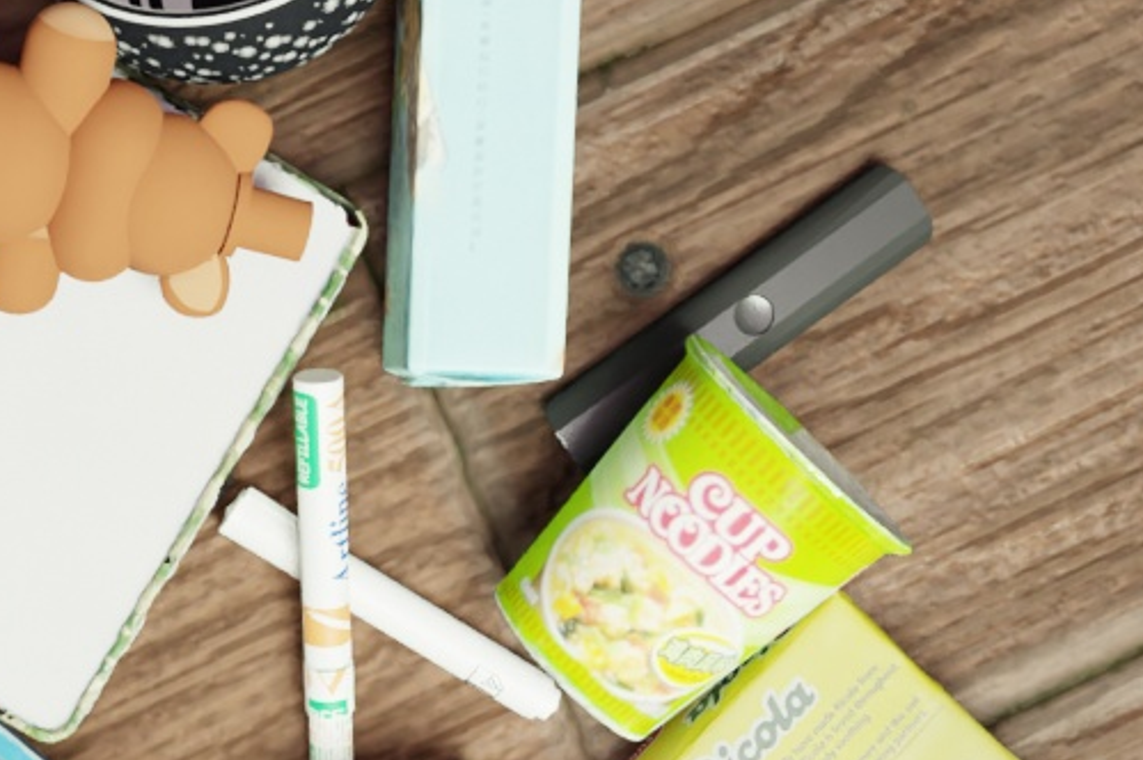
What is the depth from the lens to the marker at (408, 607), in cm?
71.8
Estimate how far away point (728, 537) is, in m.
0.64
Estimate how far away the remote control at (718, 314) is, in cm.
71.9
